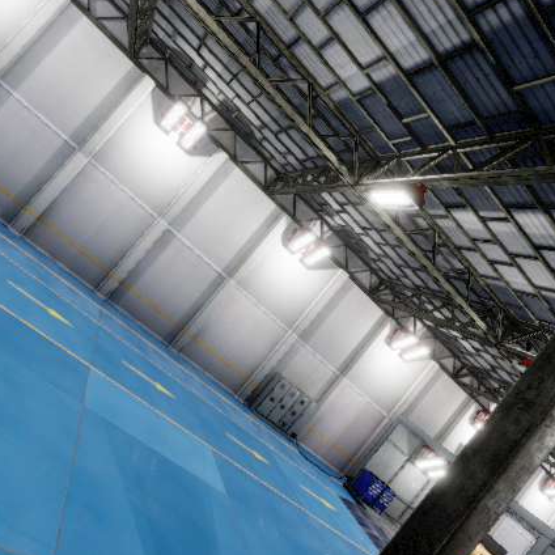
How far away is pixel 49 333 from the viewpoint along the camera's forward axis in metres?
9.82

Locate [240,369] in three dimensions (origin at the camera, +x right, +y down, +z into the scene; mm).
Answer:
(-1836, 4373, 19792)

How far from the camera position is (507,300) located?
14.1 metres

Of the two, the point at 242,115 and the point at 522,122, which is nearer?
the point at 522,122

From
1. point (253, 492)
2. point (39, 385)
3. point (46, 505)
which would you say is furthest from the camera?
point (253, 492)

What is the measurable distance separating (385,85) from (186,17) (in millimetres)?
7256

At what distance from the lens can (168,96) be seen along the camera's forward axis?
54.4 ft

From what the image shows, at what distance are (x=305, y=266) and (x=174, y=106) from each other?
29.5 ft

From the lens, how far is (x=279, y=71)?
38.3 feet

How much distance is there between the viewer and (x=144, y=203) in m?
17.0

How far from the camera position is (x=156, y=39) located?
51.7 feet

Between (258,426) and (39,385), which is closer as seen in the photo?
(39,385)

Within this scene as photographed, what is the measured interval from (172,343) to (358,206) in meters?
9.76

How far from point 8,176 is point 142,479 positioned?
13.2m

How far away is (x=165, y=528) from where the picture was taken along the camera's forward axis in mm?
6717

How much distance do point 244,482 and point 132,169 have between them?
12.3m

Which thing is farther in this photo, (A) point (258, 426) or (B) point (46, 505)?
(A) point (258, 426)

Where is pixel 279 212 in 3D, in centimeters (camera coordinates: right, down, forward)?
(2, -296, 1914)

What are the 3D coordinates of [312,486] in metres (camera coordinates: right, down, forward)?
(1.27, 8.03, 16.29)

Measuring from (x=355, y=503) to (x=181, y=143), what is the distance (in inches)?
698

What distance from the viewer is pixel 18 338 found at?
8.42 m

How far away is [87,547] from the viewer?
5091mm

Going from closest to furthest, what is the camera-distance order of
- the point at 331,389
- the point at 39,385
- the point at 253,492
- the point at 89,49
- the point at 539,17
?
the point at 539,17
the point at 39,385
the point at 253,492
the point at 89,49
the point at 331,389
